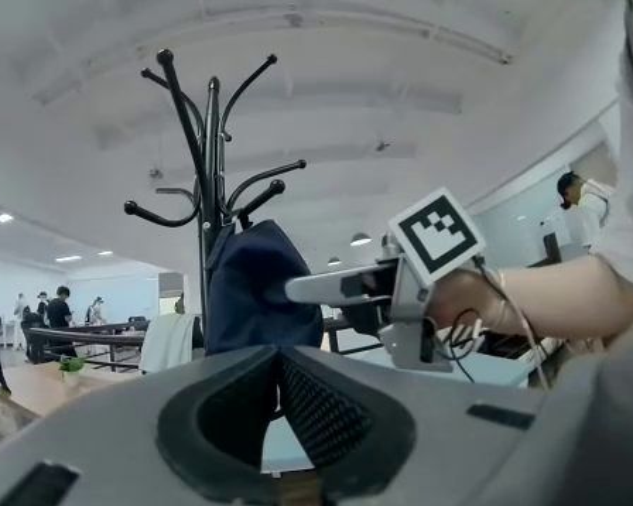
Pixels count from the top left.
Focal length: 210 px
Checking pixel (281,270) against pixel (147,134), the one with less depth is pixel (281,270).
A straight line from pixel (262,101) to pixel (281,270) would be 2.9 m long.
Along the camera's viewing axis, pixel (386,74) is 2.2 m out.
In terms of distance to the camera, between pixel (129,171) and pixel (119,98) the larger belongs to pixel (129,171).
